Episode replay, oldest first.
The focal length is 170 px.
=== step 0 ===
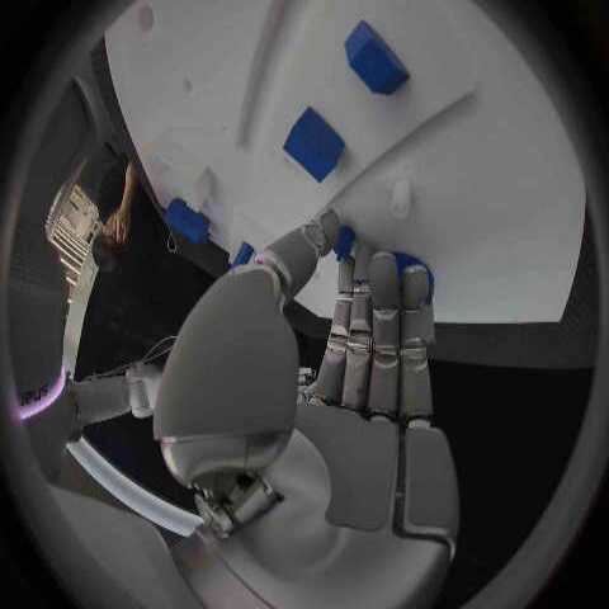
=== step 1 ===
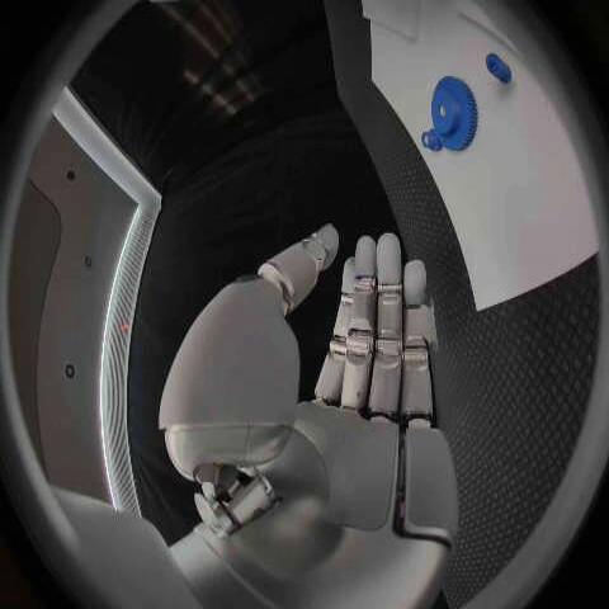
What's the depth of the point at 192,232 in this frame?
roughly 1054mm
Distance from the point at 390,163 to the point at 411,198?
roughly 97mm
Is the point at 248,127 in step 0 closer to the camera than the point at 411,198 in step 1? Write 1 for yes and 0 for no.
1
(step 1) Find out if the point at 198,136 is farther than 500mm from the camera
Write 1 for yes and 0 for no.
1
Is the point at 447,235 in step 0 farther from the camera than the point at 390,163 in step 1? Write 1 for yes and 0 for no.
0
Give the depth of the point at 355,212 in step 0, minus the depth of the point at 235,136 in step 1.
-934mm
